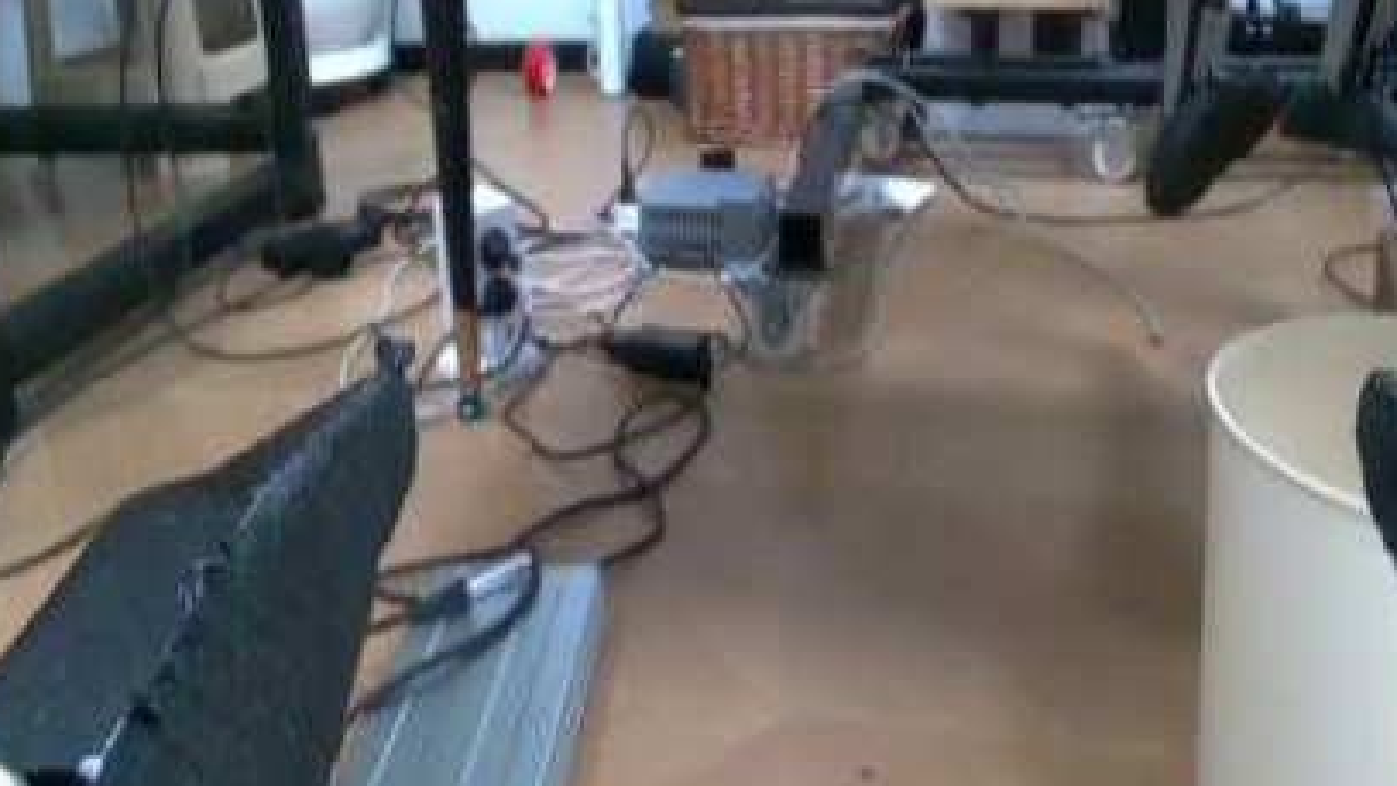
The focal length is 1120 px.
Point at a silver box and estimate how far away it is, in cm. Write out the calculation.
Pixel: (454, 780)
Endpoints: (368, 718), (573, 763)
Apparent span = √((573 − 368)² + (763 − 718)²) = 210 px
Real span ≈ 14.2 cm
Depth = focal length × real span / apparent span = 1120 × 14.2 / 210 = 75.7 cm
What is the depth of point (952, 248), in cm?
164.0
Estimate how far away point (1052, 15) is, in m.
2.06
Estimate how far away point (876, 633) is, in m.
0.90
